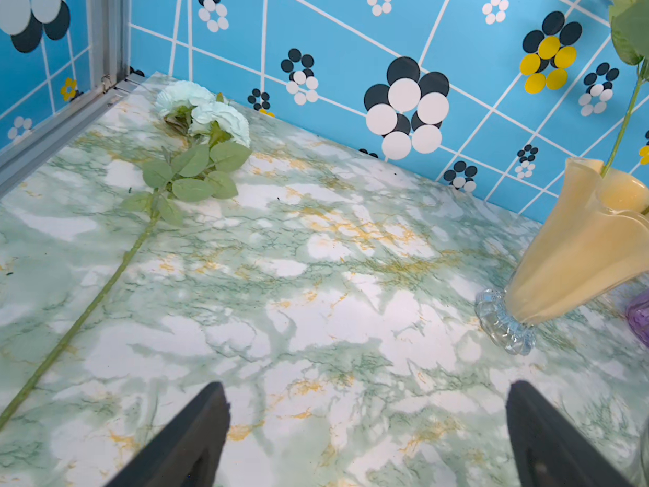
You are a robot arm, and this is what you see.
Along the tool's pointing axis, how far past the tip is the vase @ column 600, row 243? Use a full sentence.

The remaining forward travel before the fingers are even with the vase @ column 600, row 243 is 231 mm.

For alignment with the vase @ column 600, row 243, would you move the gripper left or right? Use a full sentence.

Aligning the TCP with the vase @ column 600, row 243 requires a shift to the right.

